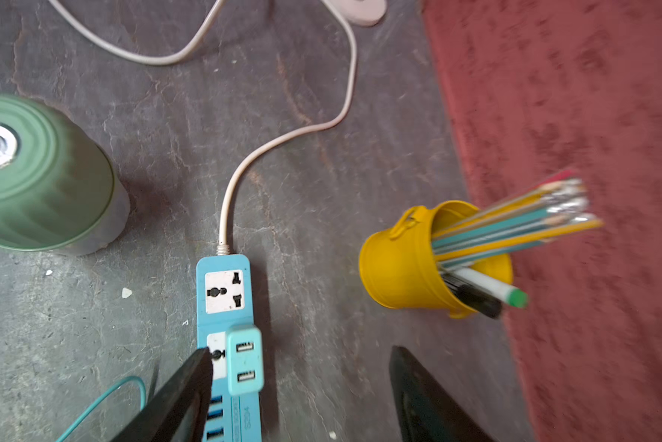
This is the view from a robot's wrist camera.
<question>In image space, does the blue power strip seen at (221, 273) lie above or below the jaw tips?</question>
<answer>Above.</answer>
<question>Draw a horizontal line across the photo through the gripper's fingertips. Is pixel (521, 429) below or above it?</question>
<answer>Below.</answer>
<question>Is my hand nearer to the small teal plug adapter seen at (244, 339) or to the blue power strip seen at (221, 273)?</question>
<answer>The small teal plug adapter.</answer>
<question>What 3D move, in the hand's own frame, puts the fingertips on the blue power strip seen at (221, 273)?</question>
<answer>0.076 m to the left / 0.058 m down / 0.127 m forward.</answer>
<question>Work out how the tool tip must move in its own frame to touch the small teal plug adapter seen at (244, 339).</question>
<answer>0.043 m to the left / 0.068 m down / 0.068 m forward.</answer>
